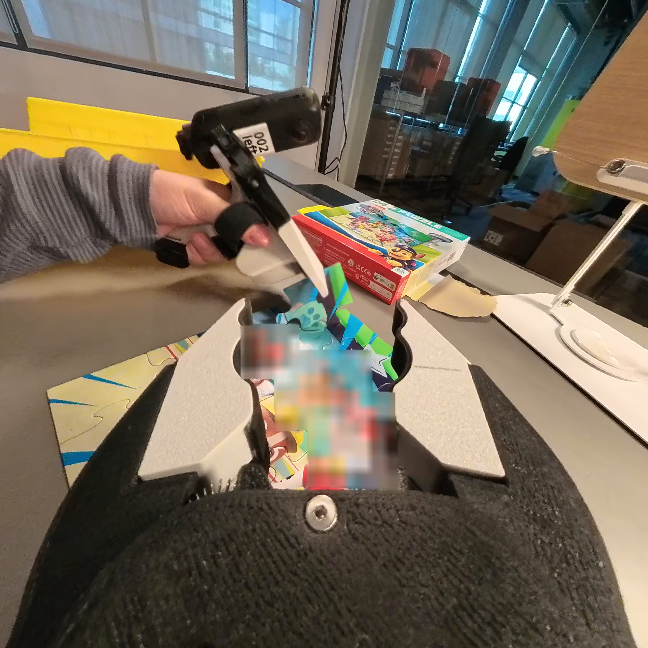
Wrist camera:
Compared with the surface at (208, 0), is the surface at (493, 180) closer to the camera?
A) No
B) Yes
A
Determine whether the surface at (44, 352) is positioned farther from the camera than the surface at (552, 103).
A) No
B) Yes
A
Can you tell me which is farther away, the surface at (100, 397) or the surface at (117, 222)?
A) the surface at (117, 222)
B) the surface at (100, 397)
A
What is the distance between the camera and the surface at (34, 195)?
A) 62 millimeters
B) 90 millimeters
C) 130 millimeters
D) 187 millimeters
D
